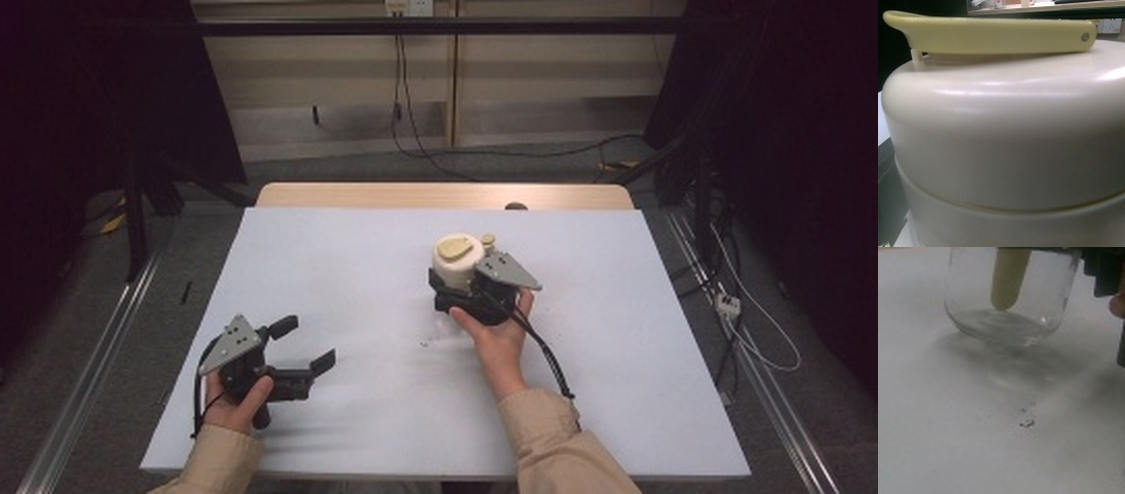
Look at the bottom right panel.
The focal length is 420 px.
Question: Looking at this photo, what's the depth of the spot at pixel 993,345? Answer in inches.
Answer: In this image, the depth of the spot at pixel 993,345 is roughly 13.8 in.

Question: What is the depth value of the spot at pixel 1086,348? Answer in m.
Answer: The camera sees the spot at pixel 1086,348 at a depth of 0.393 m.

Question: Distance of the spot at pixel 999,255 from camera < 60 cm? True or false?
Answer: True.

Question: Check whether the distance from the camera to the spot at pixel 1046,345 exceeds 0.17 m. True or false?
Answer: True.

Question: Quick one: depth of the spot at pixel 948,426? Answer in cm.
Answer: The range from the camera to the spot at pixel 948,426 is 24.4 cm.

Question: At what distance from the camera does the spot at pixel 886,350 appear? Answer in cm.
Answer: The camera is separated from the spot at pixel 886,350 by 29.5 cm.

